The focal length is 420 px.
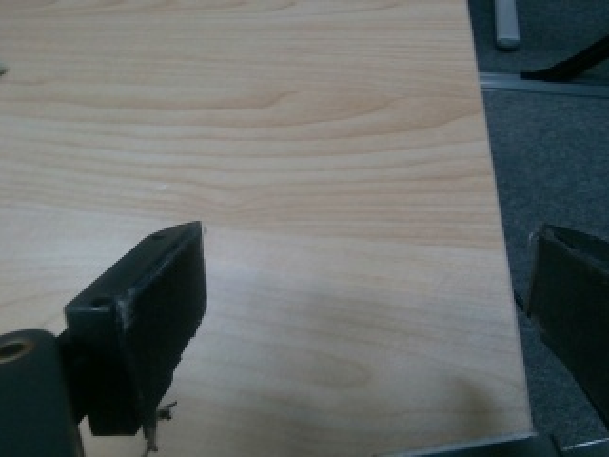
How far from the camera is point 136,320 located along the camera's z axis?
0.223ft

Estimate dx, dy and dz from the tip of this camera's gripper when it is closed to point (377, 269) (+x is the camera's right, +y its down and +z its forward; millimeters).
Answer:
(11, 8, 29)

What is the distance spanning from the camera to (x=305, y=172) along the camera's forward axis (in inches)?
6.78

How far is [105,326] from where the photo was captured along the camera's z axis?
64 millimetres

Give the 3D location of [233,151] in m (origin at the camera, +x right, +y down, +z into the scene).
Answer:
(-0.031, -0.034, 0.183)

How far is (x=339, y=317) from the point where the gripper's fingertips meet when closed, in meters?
0.029

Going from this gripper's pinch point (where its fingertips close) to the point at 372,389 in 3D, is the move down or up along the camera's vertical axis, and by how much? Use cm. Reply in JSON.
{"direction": "down", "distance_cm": 3.9}

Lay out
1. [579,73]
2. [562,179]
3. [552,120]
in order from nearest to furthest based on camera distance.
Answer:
[562,179], [552,120], [579,73]

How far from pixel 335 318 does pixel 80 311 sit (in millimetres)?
82

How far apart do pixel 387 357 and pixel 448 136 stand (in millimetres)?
105

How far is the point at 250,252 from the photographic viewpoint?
15.0 centimetres

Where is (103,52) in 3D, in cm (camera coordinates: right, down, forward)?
(-11.6, -10.2, 24.4)

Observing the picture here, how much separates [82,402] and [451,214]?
129 millimetres

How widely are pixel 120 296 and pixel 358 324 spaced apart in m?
0.081

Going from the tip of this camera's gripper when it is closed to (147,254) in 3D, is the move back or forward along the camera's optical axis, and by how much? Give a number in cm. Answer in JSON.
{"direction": "back", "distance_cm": 3.1}

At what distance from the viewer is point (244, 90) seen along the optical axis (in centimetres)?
21.1

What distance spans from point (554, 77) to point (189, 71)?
3.993 ft

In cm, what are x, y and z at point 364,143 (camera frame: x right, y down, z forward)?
(2.6, -3.7, 18.1)

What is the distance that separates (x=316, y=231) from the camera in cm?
15.3

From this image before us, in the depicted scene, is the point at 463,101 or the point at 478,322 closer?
the point at 478,322

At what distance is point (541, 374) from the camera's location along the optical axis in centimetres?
69.7

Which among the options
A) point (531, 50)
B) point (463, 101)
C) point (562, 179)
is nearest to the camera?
point (463, 101)

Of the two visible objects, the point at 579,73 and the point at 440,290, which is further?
the point at 579,73

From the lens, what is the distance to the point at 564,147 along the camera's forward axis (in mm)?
970

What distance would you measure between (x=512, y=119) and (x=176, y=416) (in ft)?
3.763

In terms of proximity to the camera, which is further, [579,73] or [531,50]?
[531,50]

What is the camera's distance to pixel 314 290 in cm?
13.8
